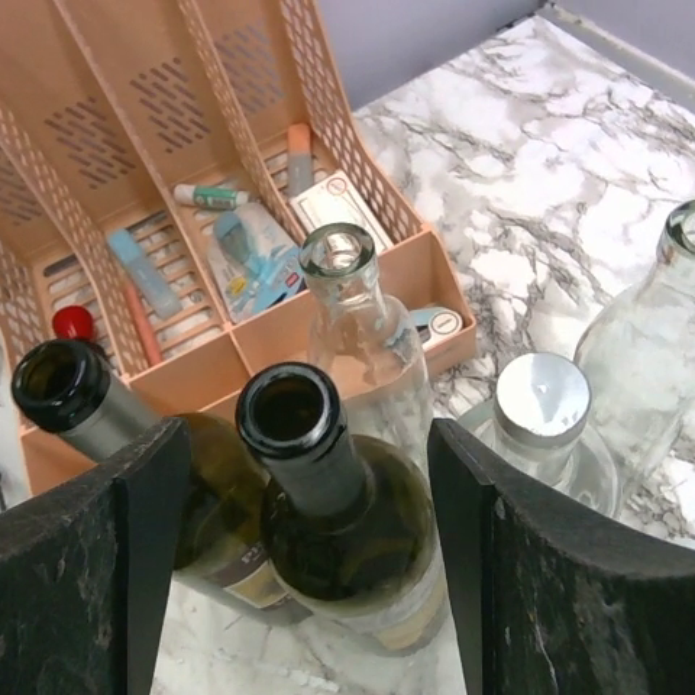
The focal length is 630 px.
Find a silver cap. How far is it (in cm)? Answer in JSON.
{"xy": [540, 384], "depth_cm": 22.1}
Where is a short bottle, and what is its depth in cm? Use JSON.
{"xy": [527, 423], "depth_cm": 21.6}
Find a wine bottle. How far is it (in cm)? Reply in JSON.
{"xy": [71, 397], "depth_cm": 18.7}
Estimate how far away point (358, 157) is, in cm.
52.7
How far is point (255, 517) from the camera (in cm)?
27.5
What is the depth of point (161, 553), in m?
0.122
